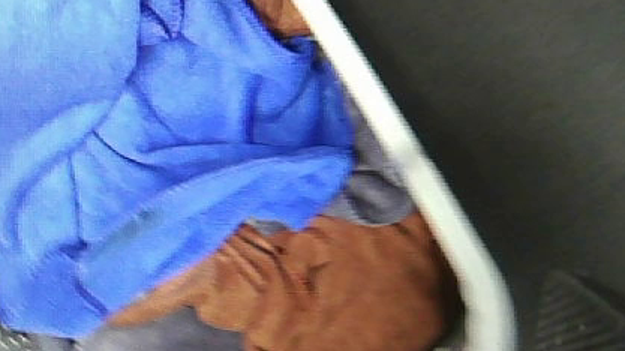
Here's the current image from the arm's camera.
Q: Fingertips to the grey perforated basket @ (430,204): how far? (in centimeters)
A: 15.8
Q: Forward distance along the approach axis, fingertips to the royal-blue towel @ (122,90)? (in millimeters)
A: 299
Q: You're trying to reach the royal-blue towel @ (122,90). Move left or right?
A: left
